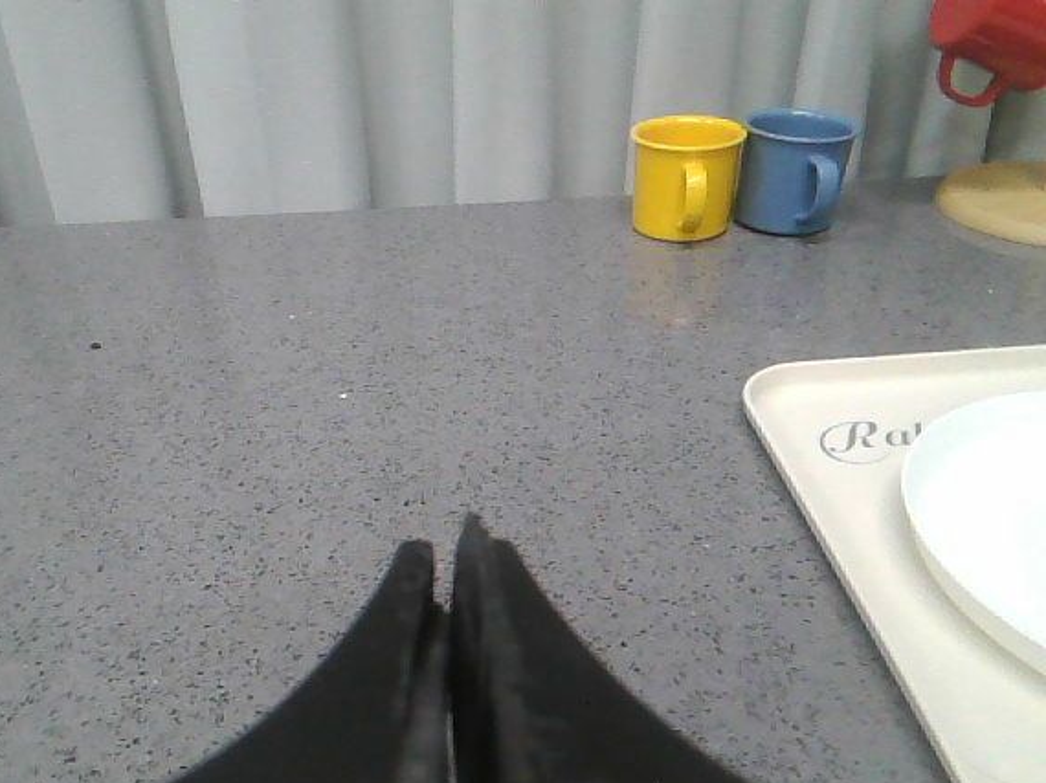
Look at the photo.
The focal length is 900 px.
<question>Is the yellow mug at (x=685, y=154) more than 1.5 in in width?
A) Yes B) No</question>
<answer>A) Yes</answer>
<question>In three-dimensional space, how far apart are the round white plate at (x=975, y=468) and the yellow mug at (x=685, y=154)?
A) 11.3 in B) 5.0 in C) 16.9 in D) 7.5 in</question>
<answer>A) 11.3 in</answer>
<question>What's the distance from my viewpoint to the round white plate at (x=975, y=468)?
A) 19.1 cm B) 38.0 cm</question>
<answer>B) 38.0 cm</answer>
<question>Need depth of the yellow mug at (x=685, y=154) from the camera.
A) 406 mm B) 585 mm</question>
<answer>B) 585 mm</answer>
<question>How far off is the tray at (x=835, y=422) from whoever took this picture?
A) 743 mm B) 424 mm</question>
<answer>B) 424 mm</answer>
